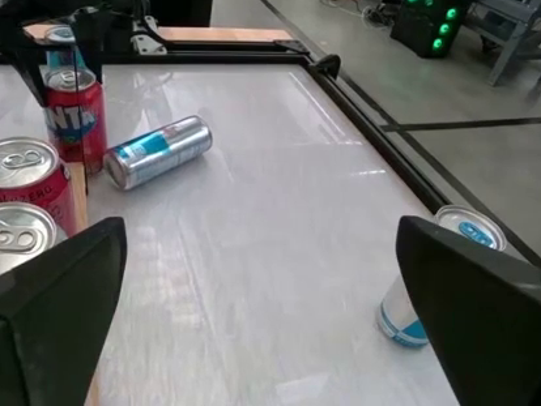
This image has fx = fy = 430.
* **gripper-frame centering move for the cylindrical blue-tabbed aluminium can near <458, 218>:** right: 175 mm, down: 97 mm
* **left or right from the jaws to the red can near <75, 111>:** left
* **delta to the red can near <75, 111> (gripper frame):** left: 164 mm, down: 43 mm, forward: 343 mm
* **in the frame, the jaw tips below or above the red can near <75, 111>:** below
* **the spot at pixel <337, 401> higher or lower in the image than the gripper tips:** lower
